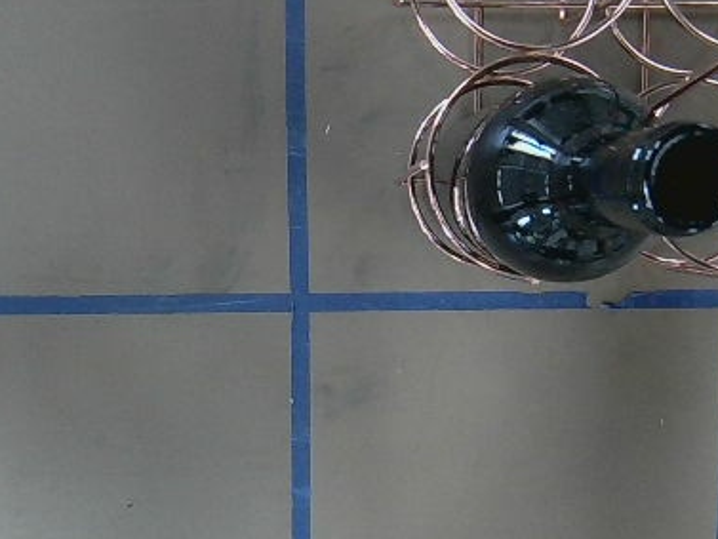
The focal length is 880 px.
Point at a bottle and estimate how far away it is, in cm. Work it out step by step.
Pixel: (568, 172)
Opposite edges: (551, 80), (630, 258)
Apparent size = √((630 − 551)² + (258 − 80)²) = 195 px
Actual size ≈ 6.7 cm
Distance from the camera = focal length × actual size ÷ apparent size = 880 × 6.7 ÷ 195 = 30.2 cm
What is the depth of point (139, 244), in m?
0.458
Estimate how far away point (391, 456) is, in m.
0.479
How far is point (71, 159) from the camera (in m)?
0.450
